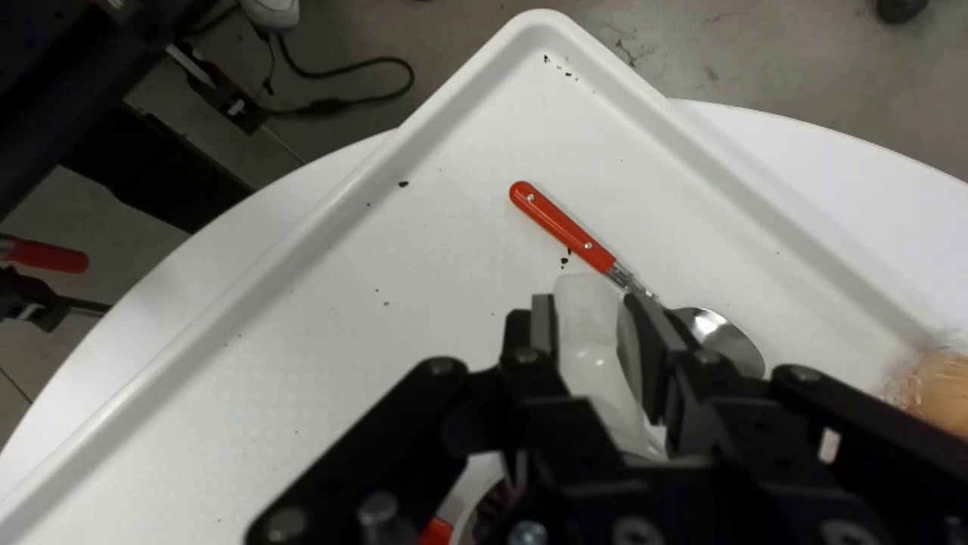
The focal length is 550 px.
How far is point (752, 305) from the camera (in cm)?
35.5
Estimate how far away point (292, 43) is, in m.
1.260
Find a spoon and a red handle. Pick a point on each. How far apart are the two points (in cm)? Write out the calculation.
Spoon: pixel (717, 334), depth ≈ 34.2 cm
Red handle: pixel (529, 199), depth ≈ 36.8 cm
Difference across the image ≈ 14.3 cm
Depth difference = 36.8 - 34.2 = 2.6 cm
Straight-line distance = sqrt(difference across the image^2 + depth difference^2) = sqrt(14.3^2 + 2.6^2) = 14.5 cm
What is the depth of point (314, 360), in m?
0.378
